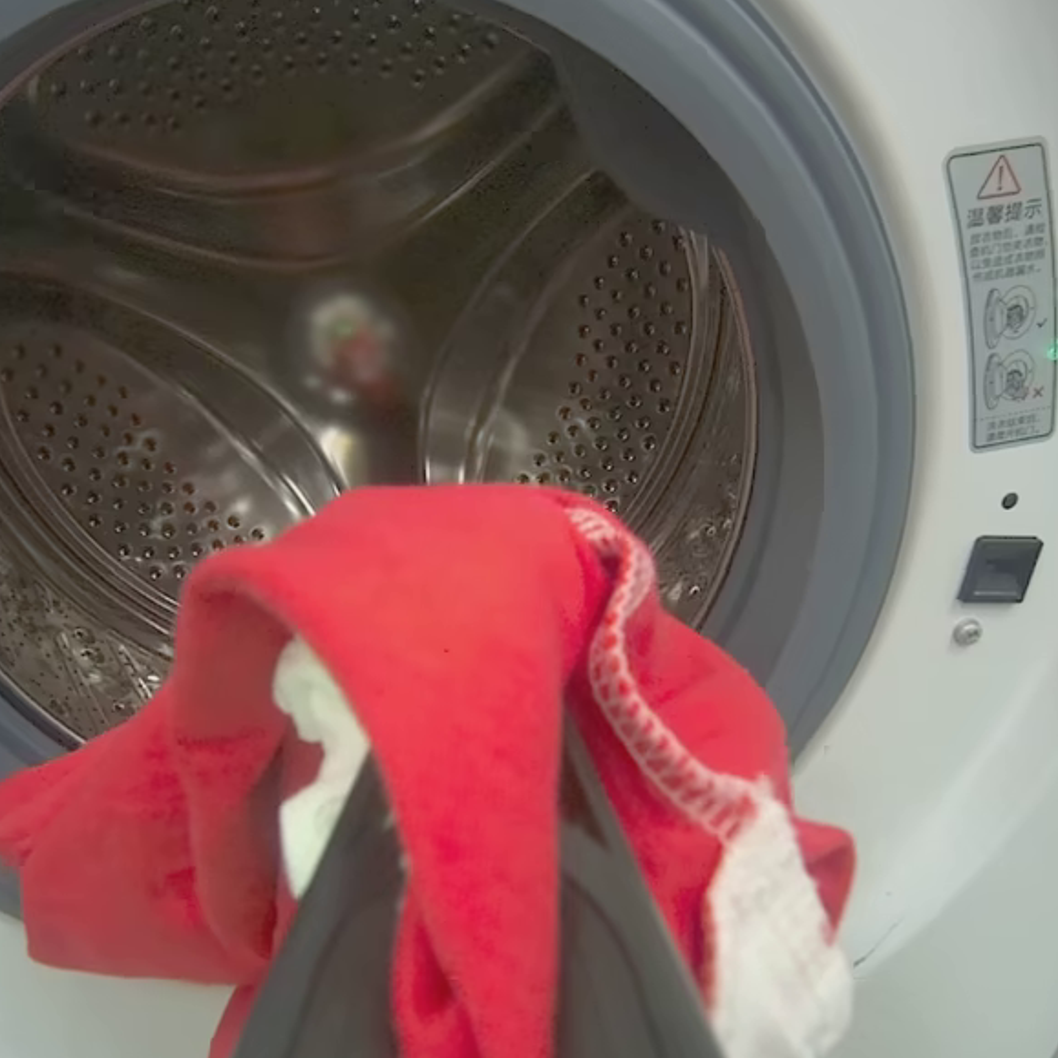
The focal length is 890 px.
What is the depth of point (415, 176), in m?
0.505
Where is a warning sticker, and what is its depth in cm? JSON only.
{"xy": [996, 176], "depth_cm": 21.6}
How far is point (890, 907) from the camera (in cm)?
31.9
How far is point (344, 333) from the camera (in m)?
0.556
